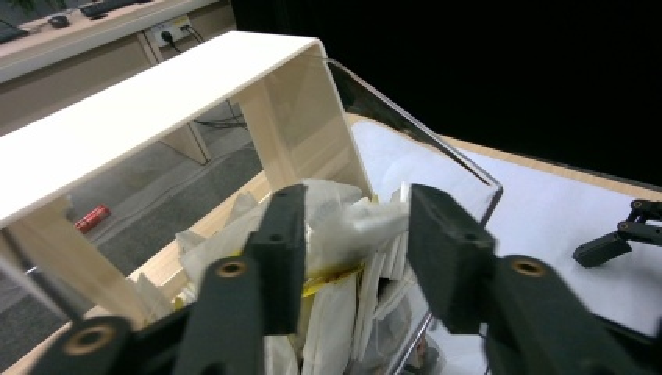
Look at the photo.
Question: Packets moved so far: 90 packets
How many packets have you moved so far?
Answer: 90 packets

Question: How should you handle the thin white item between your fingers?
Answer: Grip it gently and lift it slowly so that it doesn't tear or drag others out with it.

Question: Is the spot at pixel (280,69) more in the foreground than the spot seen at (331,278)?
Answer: no

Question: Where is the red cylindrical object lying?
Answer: On the grey floor

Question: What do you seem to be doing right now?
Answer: Picking a white packet from a container

